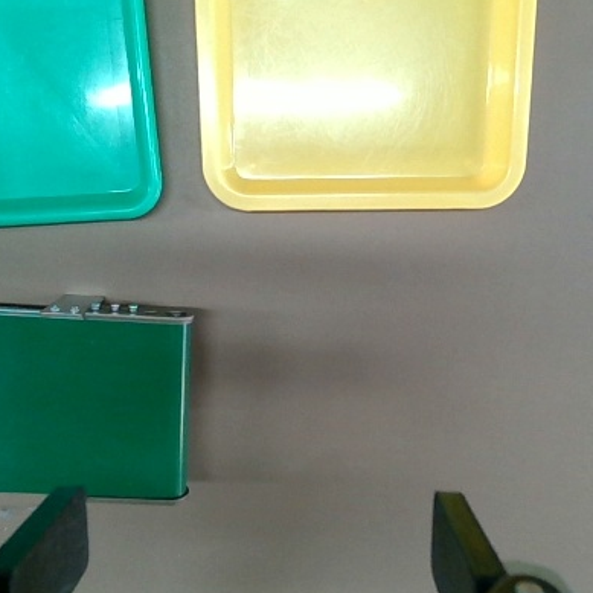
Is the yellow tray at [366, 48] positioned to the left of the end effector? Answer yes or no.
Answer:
No.
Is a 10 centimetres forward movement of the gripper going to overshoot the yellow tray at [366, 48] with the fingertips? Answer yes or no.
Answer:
No.
